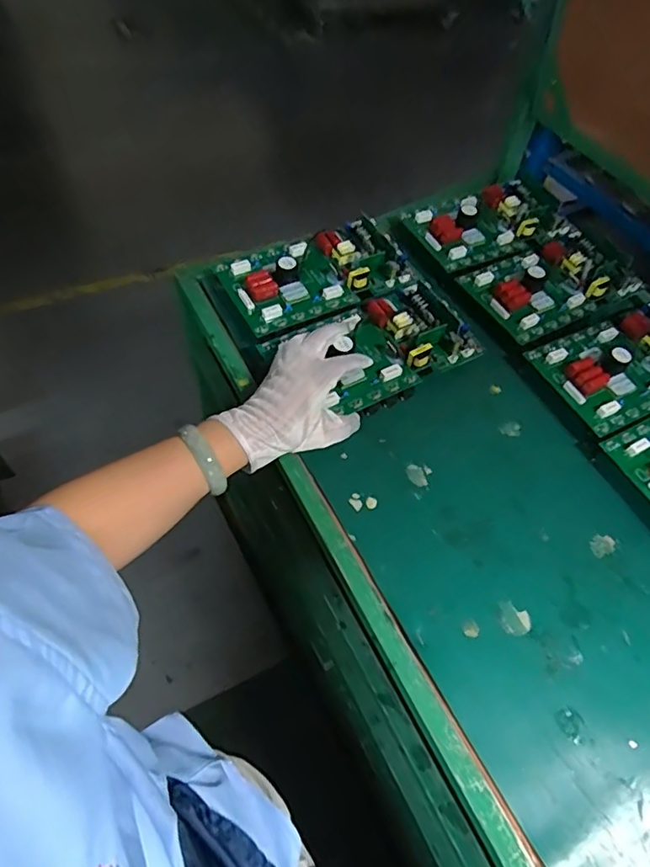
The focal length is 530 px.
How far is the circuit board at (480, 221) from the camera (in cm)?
70.6
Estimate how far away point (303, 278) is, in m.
0.614
